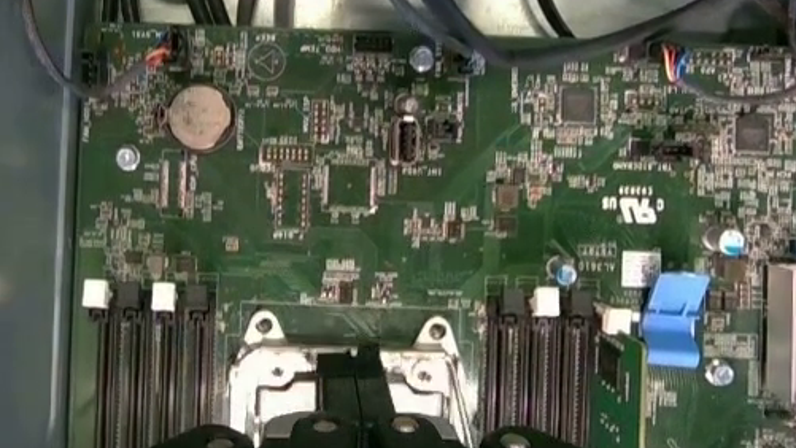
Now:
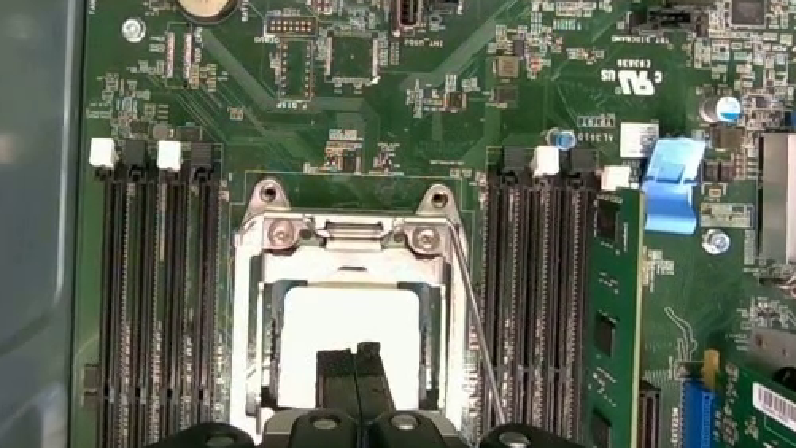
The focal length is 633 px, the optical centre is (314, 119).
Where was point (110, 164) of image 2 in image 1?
[103, 305]
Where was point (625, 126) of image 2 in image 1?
[626, 255]
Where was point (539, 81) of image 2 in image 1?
[539, 210]
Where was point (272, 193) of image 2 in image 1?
[268, 324]
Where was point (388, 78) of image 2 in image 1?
[386, 208]
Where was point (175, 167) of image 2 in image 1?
[170, 308]
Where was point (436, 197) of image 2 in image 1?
[434, 328]
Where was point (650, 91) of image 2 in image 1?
[652, 219]
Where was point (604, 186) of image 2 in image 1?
[605, 328]
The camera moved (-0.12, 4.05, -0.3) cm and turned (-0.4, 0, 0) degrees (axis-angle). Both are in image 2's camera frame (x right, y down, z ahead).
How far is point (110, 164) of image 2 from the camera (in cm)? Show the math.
Same point in image 1: (103, 305)
Lens distortion: small
Without the rotation = (103, 305) rotated by (0.4, 0, 0) degrees = (103, 300)
Shift in y = 300 − 164 = 136 px
Pixels from centre = 300 − 119 = 181 px
Depth = (focal length × move down − pixels from centre × move ahead) ÷ shift = (633 × 4.05 − 181 × (-0.3)) ÷ 136 = (2563.65 − (-54.3)) ÷ 136 = 2617.95 ÷ 136 = 19.2 cm
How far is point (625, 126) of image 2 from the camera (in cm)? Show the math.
Same point in image 1: (626, 255)
Lens distortion: small
Without the rotation = (626, 255) rotated by (0.4, 0, 0) degrees = (626, 250)
Shift in y = 250 − 126 = 124 px
Pixels from centre = 250 − 119 = 131 px
Depth = (focal length × move down − pixels from centre × move ahead) ÷ shift = (633 × 4.05 − 131 × (-0.3)) ÷ 124 = (2563.65 − (-39.3)) ÷ 124 = 2602.95 ÷ 124 = 21.0 cm
